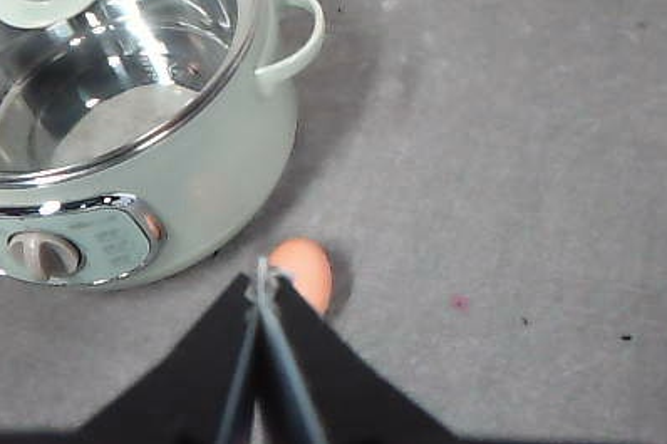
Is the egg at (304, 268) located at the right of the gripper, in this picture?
yes

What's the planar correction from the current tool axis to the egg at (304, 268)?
right 2.1 centimeters, then down 15.3 centimeters

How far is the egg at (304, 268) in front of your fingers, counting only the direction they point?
26.5 centimeters

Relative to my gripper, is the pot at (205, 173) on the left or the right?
left

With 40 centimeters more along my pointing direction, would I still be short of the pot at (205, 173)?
no

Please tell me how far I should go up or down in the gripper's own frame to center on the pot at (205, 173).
down 9.7 centimeters

